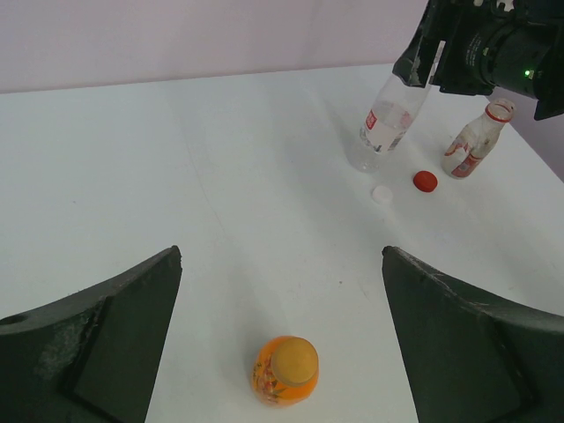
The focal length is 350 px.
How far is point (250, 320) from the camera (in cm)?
42.5
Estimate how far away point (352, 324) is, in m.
0.44
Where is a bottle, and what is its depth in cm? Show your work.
Pixel: (477, 140)
Edges: (465, 126), (492, 149)
Size in pixels = sqrt((492 - 465)**2 + (149 - 126)**2) = 35 px
True size ~ 5.9 cm
Distance = focal length * true size / size in pixels = 350 * 5.9 / 35 = 59.0 cm
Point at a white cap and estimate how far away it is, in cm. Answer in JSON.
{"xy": [382, 194], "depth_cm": 56.8}
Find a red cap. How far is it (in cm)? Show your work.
Pixel: (426, 181)
Edges: (413, 181), (437, 181)
Size in pixels = 437 - 413 = 24 px
True size ~ 4.2 cm
Distance = focal length * true size / size in pixels = 350 * 4.2 / 24 = 61.2 cm
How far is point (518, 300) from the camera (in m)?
0.50
